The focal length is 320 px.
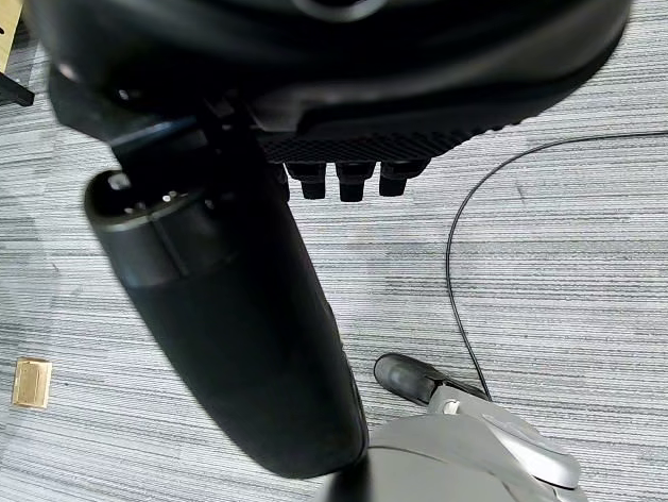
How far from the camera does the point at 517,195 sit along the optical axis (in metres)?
0.606

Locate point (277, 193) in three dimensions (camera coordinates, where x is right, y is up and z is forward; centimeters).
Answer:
(-1.1, 1.1, 6.1)

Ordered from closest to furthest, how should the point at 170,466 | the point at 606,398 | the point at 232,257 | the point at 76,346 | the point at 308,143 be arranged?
the point at 232,257, the point at 308,143, the point at 606,398, the point at 170,466, the point at 76,346

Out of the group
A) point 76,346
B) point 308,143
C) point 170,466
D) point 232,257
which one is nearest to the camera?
point 232,257

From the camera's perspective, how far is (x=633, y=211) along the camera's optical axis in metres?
0.564

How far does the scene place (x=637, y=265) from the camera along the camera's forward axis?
1.803ft

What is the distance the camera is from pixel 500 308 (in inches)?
22.83

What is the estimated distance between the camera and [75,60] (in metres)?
0.047

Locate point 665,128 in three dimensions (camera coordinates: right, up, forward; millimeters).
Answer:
(589, 218, 573)

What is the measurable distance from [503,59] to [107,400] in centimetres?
92.7

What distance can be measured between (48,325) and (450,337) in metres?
0.951

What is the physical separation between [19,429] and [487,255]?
114.1 cm

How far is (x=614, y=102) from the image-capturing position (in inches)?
23.59

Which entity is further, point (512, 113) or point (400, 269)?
point (400, 269)

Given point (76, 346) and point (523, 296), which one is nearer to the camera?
point (523, 296)

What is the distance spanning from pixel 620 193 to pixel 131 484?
3.654ft

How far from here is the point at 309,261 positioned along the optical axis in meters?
0.069

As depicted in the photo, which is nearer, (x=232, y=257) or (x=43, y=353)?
(x=232, y=257)

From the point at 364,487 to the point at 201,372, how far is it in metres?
0.085

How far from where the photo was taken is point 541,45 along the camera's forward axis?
5.5 cm

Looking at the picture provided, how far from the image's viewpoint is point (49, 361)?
0.770 meters

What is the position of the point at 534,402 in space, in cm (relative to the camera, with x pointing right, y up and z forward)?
(34.4, -26.0, 54.7)

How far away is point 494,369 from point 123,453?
0.782 m
